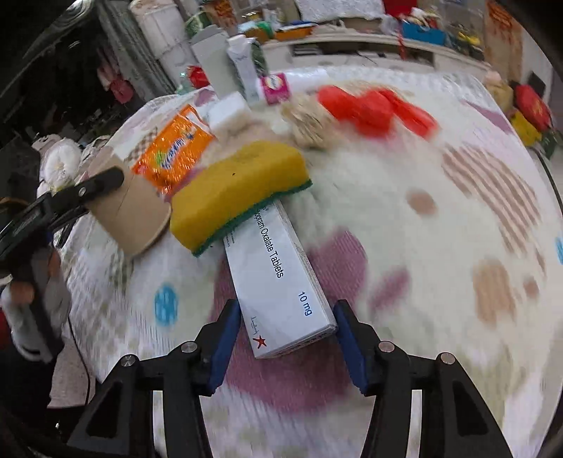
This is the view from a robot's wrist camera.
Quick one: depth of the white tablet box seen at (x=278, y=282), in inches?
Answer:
The camera is 4.6 in from the white tablet box seen at (x=278, y=282).
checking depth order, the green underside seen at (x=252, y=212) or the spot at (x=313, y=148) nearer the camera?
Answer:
Should be the green underside seen at (x=252, y=212).
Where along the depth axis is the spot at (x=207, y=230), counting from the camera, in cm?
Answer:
I'd say 13.4 cm.
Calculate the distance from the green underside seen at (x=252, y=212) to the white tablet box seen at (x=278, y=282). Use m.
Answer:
Just about 0.050 m.
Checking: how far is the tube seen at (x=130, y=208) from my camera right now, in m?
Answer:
Its depth is about 0.154 m.
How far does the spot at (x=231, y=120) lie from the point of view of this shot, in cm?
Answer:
The depth is 23.3 cm.
